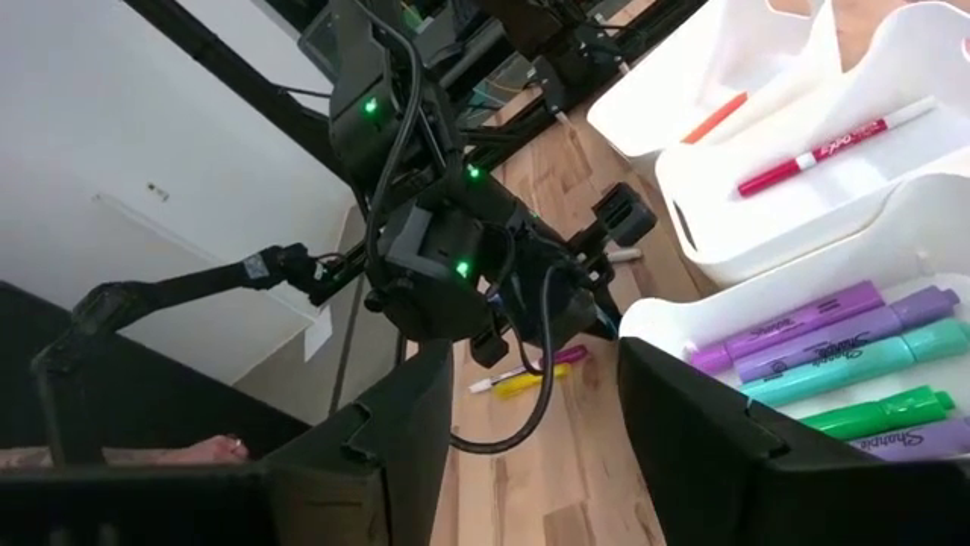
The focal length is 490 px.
Can you confirm the purple marker at (928, 304) lies to the right of the end effector? Yes or no? Yes.
Distance the end effector must still advance to draw even with the yellow marker at (523, 381)? Roughly 299 millimetres.
would 100 millimetres of forward travel leave the gripper short of the red marker at (790, 167)
Yes or no? Yes.
Does the end effector need a leftward or rightward shift to align with the red marker at (790, 167)? Right.
Robot self-check: advance 80 millimetres in gripper direction; still short of the purple marker at (928, 304)? Yes or no? Yes.
